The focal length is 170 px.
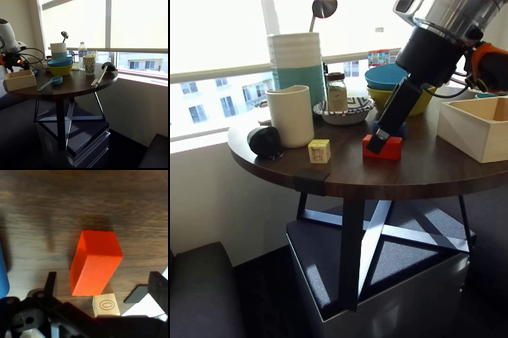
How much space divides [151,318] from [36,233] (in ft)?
0.330

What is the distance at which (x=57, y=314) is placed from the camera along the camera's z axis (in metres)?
0.088

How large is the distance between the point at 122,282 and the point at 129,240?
0.076 meters

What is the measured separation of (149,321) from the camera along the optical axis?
9.5cm

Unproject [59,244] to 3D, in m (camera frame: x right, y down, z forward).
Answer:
(-0.022, -0.008, 0.150)

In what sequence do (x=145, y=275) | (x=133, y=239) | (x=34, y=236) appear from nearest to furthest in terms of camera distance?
(x=34, y=236) < (x=133, y=239) < (x=145, y=275)

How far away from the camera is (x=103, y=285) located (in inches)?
6.06

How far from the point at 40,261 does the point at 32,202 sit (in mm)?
64

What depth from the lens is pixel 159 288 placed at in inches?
5.71

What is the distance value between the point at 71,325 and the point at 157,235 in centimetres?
12.2

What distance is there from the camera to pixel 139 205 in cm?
13.4

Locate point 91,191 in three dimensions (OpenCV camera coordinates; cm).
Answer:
(0.5, -4.3, 11.8)

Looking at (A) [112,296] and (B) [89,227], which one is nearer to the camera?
(B) [89,227]

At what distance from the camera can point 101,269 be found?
13.5cm

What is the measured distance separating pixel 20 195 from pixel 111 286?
0.517ft

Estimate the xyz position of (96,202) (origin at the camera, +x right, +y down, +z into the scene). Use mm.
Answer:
(9, -38, 125)

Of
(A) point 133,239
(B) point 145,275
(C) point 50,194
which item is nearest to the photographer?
(C) point 50,194

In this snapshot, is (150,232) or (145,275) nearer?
(150,232)

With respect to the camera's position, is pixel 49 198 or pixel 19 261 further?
pixel 19 261

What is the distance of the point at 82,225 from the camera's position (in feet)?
0.457

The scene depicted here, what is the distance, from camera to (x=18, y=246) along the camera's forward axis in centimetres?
14.5

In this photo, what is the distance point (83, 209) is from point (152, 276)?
0.086 metres

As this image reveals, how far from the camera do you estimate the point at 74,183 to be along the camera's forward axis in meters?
0.112
